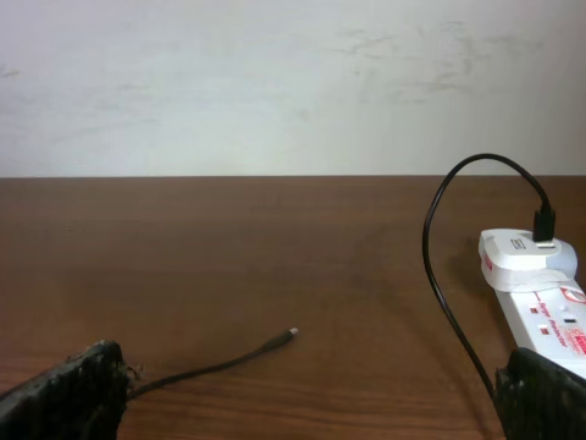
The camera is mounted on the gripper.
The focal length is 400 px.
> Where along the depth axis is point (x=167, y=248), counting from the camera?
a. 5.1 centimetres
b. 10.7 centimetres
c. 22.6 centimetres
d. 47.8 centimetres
d.
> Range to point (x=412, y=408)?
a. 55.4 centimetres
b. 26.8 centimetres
b.
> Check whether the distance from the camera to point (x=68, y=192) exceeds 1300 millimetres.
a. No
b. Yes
a.
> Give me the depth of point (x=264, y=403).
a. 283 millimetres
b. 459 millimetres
a.
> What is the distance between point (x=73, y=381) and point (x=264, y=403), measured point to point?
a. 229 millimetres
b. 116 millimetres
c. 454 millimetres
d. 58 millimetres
a.
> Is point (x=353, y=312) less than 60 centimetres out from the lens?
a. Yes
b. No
a.
